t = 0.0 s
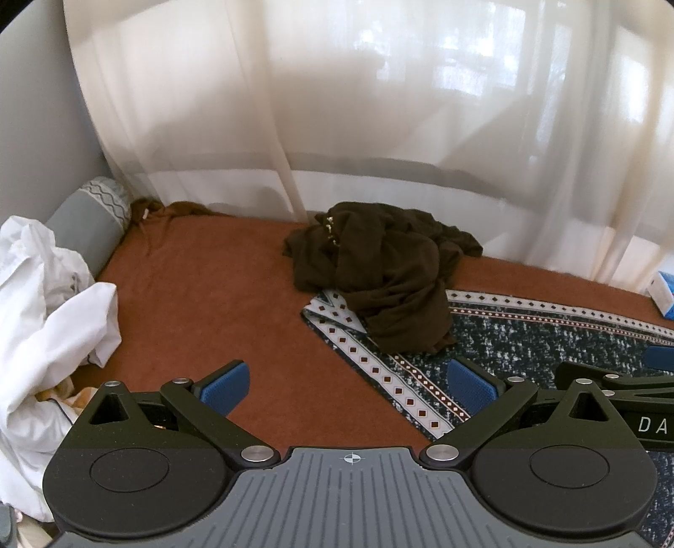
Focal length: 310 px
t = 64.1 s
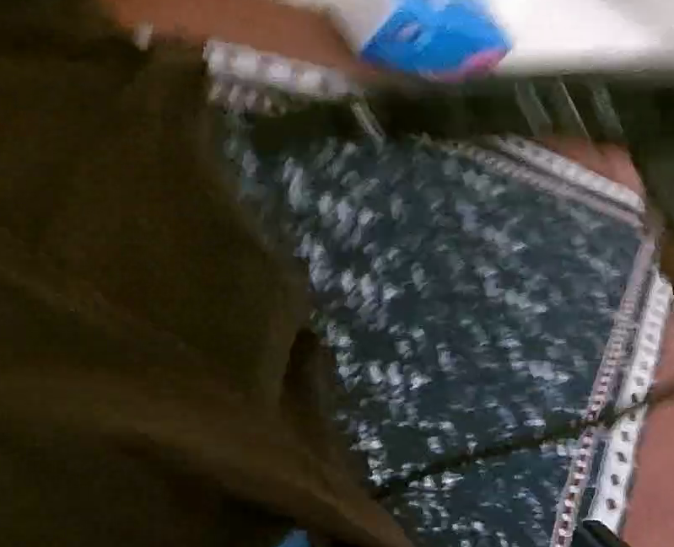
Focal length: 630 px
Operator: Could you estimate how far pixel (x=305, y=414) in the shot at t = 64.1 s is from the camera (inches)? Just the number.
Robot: 9.9
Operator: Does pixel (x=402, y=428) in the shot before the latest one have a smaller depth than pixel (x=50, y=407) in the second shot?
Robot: nope
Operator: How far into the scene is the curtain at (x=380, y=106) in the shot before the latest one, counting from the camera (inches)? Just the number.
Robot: 16.5
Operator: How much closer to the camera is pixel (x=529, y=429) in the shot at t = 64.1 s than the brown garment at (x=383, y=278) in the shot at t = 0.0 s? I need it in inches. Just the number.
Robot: 3.7
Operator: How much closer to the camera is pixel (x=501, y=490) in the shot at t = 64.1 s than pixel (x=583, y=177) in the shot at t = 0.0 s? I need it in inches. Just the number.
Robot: 3.4
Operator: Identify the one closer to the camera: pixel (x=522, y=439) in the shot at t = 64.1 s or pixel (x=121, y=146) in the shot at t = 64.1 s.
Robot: pixel (x=121, y=146) in the shot at t = 64.1 s
